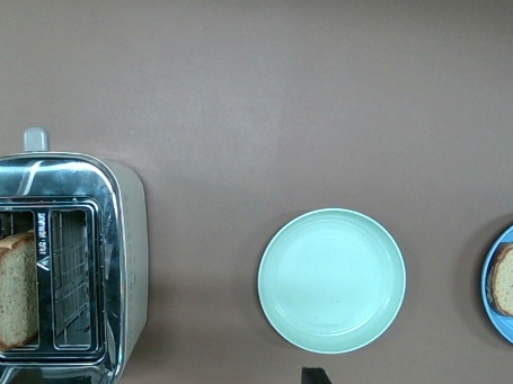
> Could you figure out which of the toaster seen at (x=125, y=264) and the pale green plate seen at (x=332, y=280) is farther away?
The pale green plate
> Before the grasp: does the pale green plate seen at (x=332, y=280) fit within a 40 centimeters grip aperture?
Yep
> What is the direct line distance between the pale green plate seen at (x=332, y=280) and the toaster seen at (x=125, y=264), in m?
Around 0.305 meters
